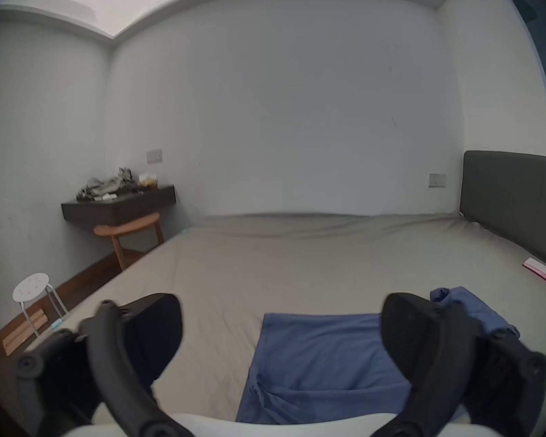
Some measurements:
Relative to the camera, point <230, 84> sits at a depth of 109.7 cm.
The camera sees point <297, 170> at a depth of 121.5 cm.
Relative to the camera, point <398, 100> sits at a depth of 95.4 cm.
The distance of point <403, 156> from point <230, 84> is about 128.1 cm.
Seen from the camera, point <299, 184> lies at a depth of 124.1 cm.
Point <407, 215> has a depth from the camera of 115.6 cm.
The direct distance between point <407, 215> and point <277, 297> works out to 114.0 cm.
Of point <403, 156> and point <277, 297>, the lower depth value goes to point <277, 297>.
